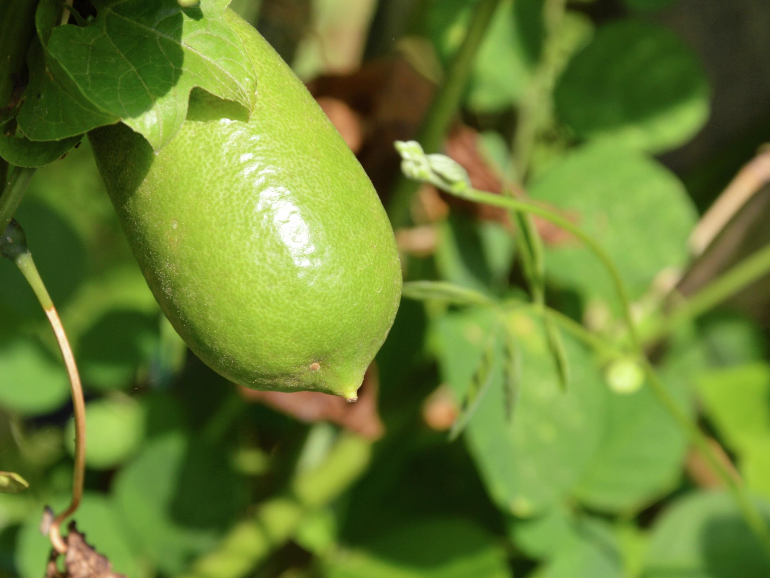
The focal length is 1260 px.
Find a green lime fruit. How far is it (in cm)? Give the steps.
Pixel: (261, 235)
Opposite edges: (189, 107), (353, 396)
Span in the image = sqrt((353 - 189)^2 + (396 - 107)^2) = 332 px
True span: about 5.7 cm
Depth = focal length * true span / span in the image = 1260 * 5.7 / 332 = 21.6 cm
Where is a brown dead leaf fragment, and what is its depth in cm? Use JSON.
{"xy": [88, 572], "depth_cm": 24.5}
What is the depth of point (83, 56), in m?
0.204
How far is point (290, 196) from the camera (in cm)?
21.7
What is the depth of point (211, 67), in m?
0.208
